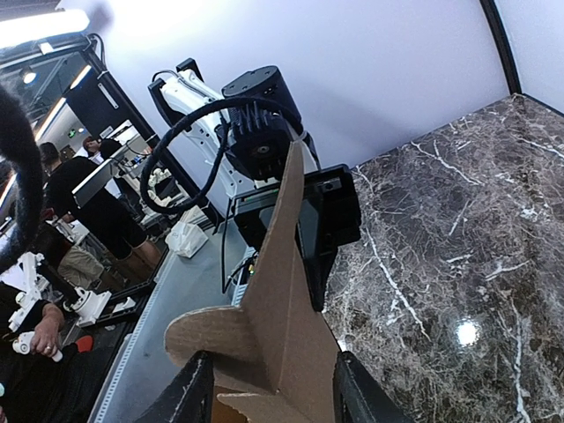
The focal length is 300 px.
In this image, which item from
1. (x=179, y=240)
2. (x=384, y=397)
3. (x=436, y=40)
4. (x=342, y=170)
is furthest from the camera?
(x=179, y=240)

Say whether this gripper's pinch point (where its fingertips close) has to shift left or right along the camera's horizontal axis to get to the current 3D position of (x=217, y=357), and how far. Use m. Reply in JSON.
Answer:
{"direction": "left", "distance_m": 0.020}

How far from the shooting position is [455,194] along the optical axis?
1.614 feet

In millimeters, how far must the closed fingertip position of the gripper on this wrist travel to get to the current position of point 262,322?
16

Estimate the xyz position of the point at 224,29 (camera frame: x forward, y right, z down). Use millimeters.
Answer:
(656, -123, -457)

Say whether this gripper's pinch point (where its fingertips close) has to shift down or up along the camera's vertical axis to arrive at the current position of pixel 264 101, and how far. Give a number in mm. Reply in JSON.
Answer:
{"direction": "up", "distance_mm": 118}

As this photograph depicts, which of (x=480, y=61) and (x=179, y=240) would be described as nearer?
(x=480, y=61)

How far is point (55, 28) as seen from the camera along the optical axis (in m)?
0.51

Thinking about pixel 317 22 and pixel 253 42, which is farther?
pixel 253 42

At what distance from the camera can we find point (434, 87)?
0.67 metres

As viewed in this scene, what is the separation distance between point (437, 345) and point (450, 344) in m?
0.02

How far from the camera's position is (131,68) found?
725 mm

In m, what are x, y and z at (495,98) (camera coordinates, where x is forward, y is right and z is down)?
(0.652, 0.627, -0.322)

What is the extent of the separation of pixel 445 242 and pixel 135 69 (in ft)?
2.81

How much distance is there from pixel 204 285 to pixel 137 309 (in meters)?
0.29

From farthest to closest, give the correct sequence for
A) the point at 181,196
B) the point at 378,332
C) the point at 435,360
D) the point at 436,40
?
the point at 181,196 → the point at 436,40 → the point at 378,332 → the point at 435,360

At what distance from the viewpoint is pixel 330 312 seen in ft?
1.52

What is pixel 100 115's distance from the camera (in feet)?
2.86

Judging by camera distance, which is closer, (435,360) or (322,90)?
(435,360)

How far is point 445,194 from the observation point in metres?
0.51

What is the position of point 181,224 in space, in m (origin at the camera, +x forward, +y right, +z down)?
(0.956, -0.302, 0.039)

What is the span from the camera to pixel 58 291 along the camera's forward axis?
0.89 metres

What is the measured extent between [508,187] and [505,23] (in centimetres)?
48.1

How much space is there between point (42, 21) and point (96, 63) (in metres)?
0.25

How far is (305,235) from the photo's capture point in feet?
0.69

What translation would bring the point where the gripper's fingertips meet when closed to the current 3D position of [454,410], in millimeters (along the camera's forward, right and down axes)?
(148, 198, 165)

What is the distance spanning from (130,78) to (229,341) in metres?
0.87
